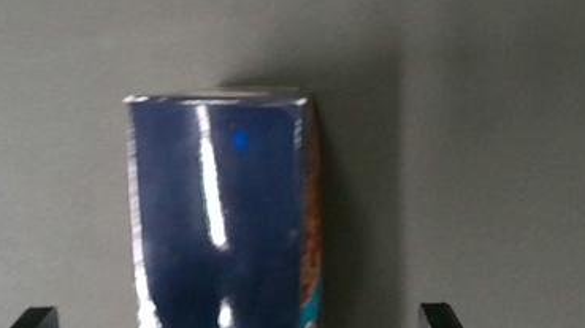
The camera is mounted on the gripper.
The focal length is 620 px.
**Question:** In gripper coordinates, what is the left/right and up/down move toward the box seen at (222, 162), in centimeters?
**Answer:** left by 0.4 cm; up by 3.3 cm

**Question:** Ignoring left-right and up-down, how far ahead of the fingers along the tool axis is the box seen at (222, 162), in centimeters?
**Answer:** 2.5 cm

